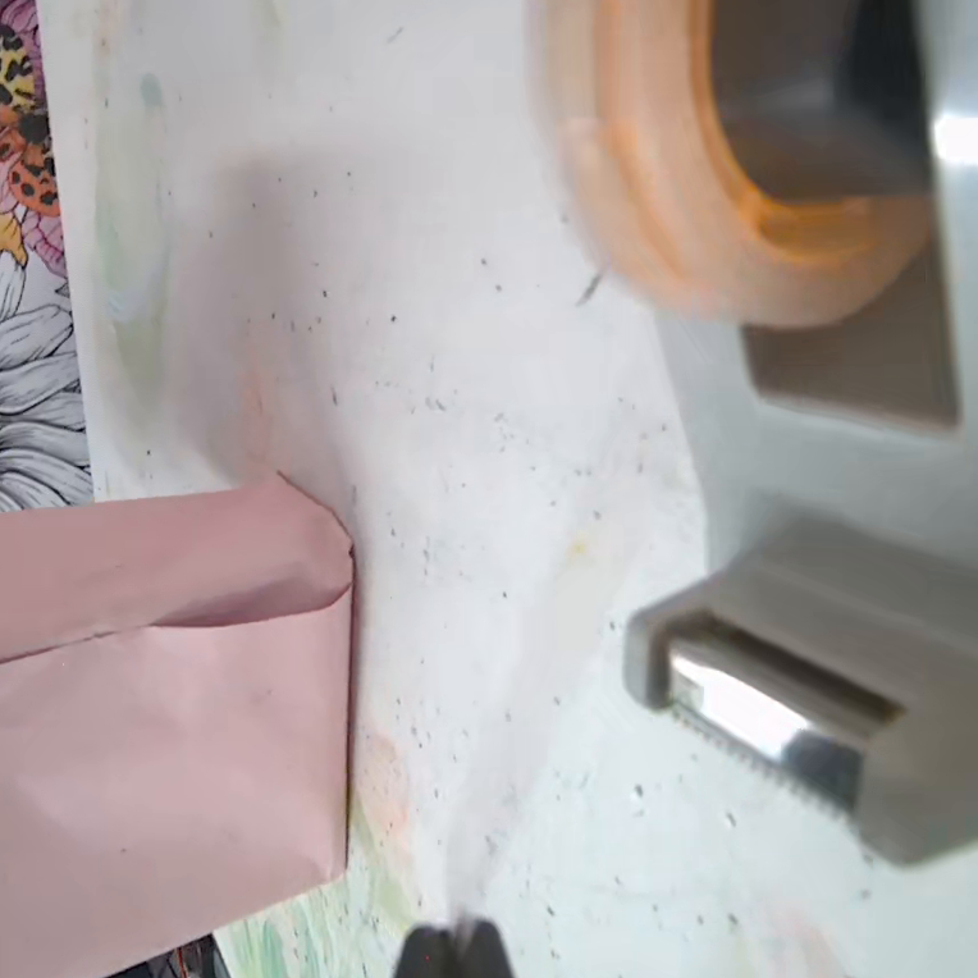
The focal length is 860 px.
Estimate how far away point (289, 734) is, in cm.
28.5
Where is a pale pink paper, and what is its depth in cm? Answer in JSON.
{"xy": [103, 656], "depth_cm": 24.6}
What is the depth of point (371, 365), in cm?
25.2
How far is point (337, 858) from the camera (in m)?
0.326
